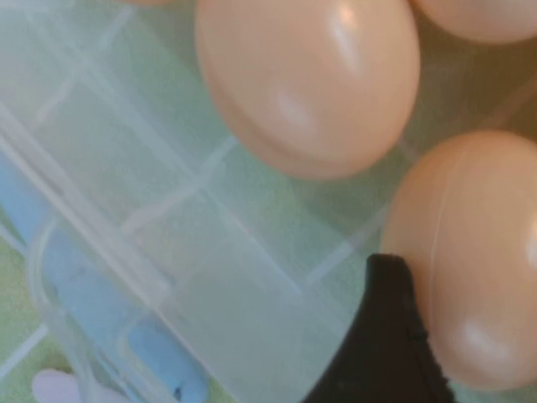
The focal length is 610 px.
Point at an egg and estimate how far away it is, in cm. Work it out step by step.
Position in the image: (307, 39)
Edges: (198, 51), (418, 51)
Size in pixels = 418 - 198 = 220 px
True size ≈ 4.3 cm
Distance from the camera = focal length · true size / size in pixels = 610 · 4.3 / 220 = 11.9 cm
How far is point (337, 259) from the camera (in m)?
0.171
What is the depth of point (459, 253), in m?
0.109
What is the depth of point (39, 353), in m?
0.194
